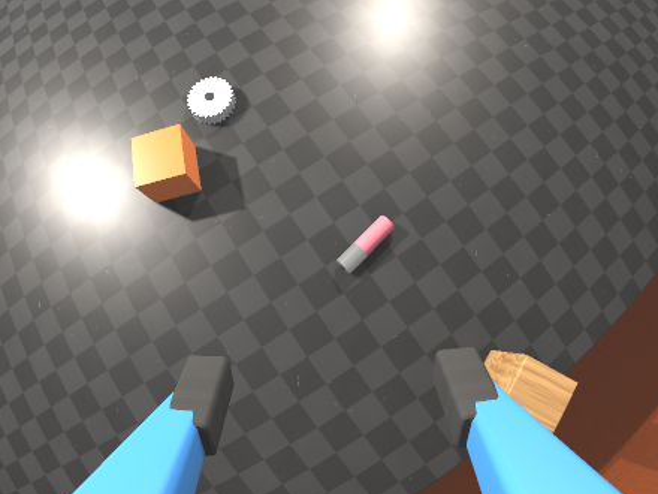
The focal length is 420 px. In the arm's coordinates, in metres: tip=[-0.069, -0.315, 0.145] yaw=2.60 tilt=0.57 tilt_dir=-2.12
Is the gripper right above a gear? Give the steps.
Gear: pixel (211, 101)
Spot straight below the gripper: (329, 337)
Error right in the picture ≈ -0.097 m
Error up in the picture ≈ 0.196 m
Picture right, in the arm's axes = (cos(yaw), sin(yaw)) = (cos(2.60), sin(2.60)) = (-0.857, 0.516)
Picture up, in the arm's axes = (-sin(yaw), cos(yaw)) = (-0.516, -0.857)
Move = error right * picture right + error up * picture up = -0.097 * (-0.857, 0.516) + 0.196 * (-0.516, -0.857) = (-0.018, -0.218) m
New position = tip + move = (-0.069, -0.315) + (-0.018, -0.218) = (-0.087, -0.533) m
Length of the move = sqrt((-0.018)^2 + (-0.218)^2) = 0.219 m
Lined up (within 0.02 m)? 0.219 >= 0.02, so no
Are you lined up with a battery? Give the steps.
Battery: pixel (365, 244)
Spot straight below the gripper: (329, 337)
Error right in the picture ≈ 0.029 m
Error up in the picture ≈ 0.069 m
Picture right, in the arm's axes = (cos(yaw), sin(yaw)) = (cos(2.60), sin(2.60)) = (-0.857, 0.516)
Picture up, in the arm's axes = (-sin(yaw), cos(yaw)) = (-0.516, -0.857)
Move = error right * picture right + error up * picture up = 0.029 * (-0.857, 0.516) + 0.069 * (-0.516, -0.857) = (-0.060, -0.044) m
New position = tip + move = (-0.069, -0.315) + (-0.060, -0.044) = (-0.129, -0.359) m
Length of the move = sqrt((-0.060)^2 + (-0.044)^2) = 0.074 m
Lined up (within 0.02 m)? 0.074 >= 0.02, so no
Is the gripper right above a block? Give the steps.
Block: pixel (531, 385)
Spot straight below the gripper: (329, 337)
Error right in the picture ≈ 0.130 m
Error up in the picture ≈ -0.040 m
Picture right, in the arm's axes = (cos(yaw), sin(yaw)) = (cos(2.60), sin(2.60)) = (-0.857, 0.516)
Picture up, in the arm's axes = (-sin(yaw), cos(yaw)) = (-0.516, -0.857)
Move = error right * picture right + error up * picture up = 0.130 * (-0.857, 0.516) + (-0.040) * (-0.516, -0.857) = (-0.091, 0.101) m
New position = tip + move = (-0.069, -0.315) + (-0.091, 0.101) = (-0.160, -0.214) m
Length of the move = sqrt((-0.091)^2 + 0.101^2) = 0.136 m
Lined up (within 0.02 m)? 0.136 >= 0.02, so no
